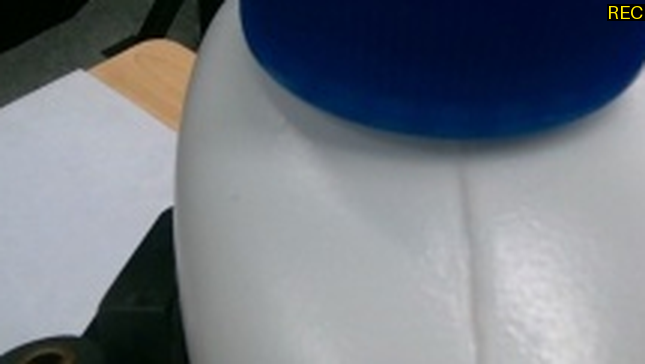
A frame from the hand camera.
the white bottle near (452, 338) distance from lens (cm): 6
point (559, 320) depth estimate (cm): 6
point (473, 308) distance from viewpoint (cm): 6
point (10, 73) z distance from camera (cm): 149
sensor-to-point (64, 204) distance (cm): 39
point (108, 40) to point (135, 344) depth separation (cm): 150
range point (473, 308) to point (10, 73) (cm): 162
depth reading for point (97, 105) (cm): 46
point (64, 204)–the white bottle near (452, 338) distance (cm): 37
